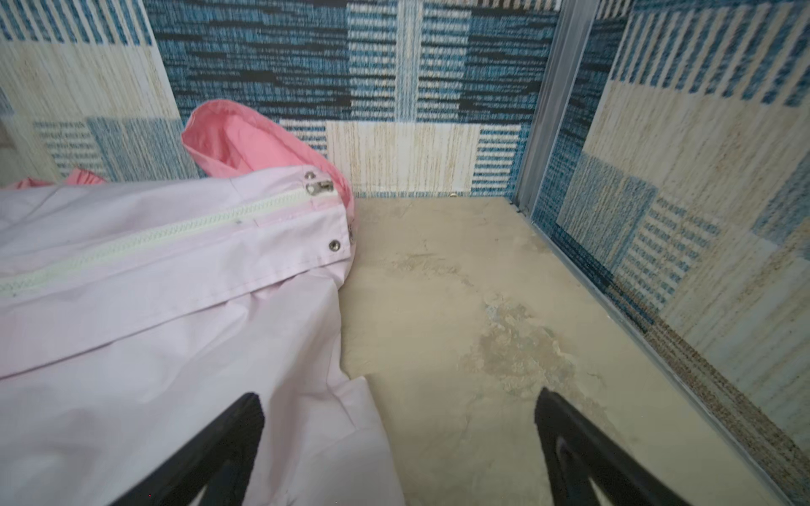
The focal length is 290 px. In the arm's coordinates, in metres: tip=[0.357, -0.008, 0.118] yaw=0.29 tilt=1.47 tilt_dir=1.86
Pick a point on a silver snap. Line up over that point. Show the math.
Silver snap: pixel (334, 245)
Going straight down, the gripper lands: below the picture
Offset right in the picture ≈ -0.058 m
Offset up in the picture ≈ 0.178 m
Picture right, in the arm's axes = (cos(yaw), sin(yaw)) = (cos(0.29), sin(0.29)) = (0.958, 0.286)
Picture up, in the arm's axes = (-sin(yaw), cos(yaw)) = (-0.286, 0.958)
Move = offset right * picture right + offset up * picture up = -0.058 * (0.958, 0.286) + 0.178 * (-0.286, 0.958) = (-0.106, 0.154) m
Goal = tip + move = (0.357, -0.008) + (-0.106, 0.154) = (0.251, 0.146) m
Length of the move = sqrt((-0.106)^2 + 0.154^2) = 0.187 m
Lined up already (within 0.02 m)? 0.187 >= 0.02, so no
